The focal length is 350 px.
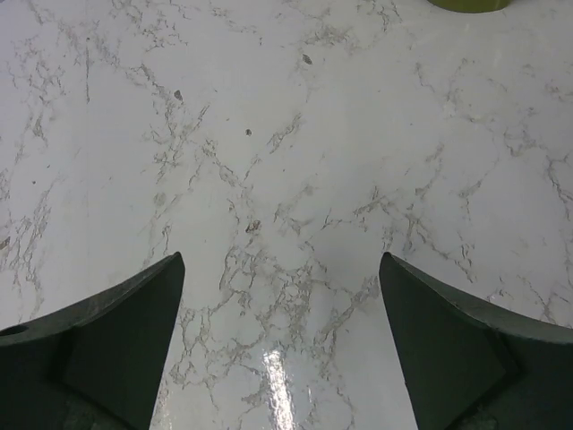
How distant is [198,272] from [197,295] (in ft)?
0.06

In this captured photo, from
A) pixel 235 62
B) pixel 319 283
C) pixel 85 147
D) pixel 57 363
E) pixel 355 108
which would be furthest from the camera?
pixel 85 147

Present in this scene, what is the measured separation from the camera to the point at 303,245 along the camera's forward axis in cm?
24.9

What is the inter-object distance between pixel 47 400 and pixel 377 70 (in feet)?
0.92

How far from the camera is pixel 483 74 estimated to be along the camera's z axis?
0.799 ft

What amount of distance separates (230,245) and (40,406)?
0.20 m

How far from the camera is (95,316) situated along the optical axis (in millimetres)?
85

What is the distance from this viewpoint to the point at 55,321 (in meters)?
0.08

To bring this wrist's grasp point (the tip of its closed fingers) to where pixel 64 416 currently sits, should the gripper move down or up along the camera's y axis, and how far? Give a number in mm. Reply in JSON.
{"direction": "down", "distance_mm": 21}

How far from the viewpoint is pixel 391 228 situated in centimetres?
23.3

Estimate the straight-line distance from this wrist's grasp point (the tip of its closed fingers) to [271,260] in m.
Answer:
0.11

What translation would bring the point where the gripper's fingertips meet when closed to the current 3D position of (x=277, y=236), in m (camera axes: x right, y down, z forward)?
(-0.004, -0.005, 0.109)

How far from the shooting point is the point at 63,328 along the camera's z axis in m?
0.08

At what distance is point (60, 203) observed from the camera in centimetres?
34.5

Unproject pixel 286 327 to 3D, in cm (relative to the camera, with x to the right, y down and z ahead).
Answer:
(0.1, 7.5, 23.6)

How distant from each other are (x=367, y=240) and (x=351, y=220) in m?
0.02

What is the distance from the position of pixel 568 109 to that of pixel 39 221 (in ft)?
1.48

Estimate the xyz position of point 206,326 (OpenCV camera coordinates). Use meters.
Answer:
(-0.057, 0.081, 0.255)

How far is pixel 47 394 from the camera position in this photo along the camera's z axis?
0.216 ft

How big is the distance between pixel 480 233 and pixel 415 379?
13.6 centimetres

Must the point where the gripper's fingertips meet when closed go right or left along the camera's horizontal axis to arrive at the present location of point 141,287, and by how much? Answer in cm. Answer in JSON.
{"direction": "left", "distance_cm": 4.2}

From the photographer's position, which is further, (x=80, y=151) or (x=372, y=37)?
(x=80, y=151)

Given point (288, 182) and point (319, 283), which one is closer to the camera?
point (319, 283)

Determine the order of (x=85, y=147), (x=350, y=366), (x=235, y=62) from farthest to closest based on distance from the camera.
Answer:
(x=85, y=147), (x=235, y=62), (x=350, y=366)

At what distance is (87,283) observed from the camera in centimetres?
30.3

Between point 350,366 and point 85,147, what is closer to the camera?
point 350,366

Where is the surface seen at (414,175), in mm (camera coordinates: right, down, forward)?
(89, -28, 238)
